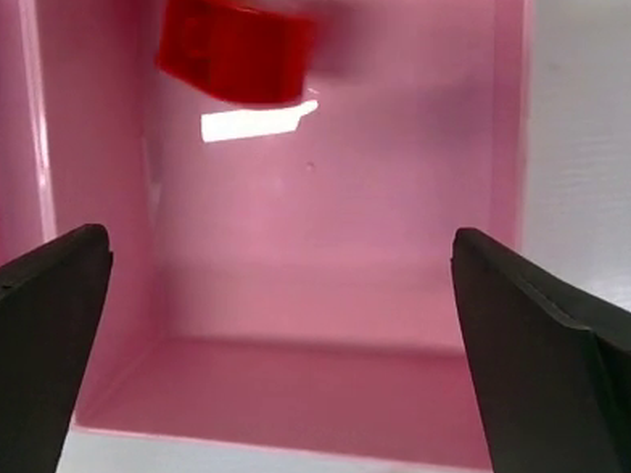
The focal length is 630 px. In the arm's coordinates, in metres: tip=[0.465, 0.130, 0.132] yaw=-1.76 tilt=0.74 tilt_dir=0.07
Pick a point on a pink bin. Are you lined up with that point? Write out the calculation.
Pink bin: pixel (279, 314)
Where the gripper would land if lowered vertically: (351, 167)
Error right in the picture ≈ -0.030 m
Error up in the picture ≈ -0.066 m
Picture right, in the arm's axes = (cos(yaw), sin(yaw)) = (cos(-1.76), sin(-1.76)) = (-0.188, -0.982)
Picture up, in the arm's axes = (-sin(yaw), cos(yaw)) = (0.982, -0.188)
Move = error right × picture right + error up × picture up = -0.030 × (-0.188, -0.982) + (-0.066) × (0.982, -0.188) = (-0.059, 0.042) m
Target = tip + move = (0.465, 0.130) + (-0.059, 0.042) = (0.406, 0.172) m
Length of the move = √((-0.059)² + 0.042²) = 0.072 m
Lined up (within 0.02 m)? 0.072 ≥ 0.02, so no
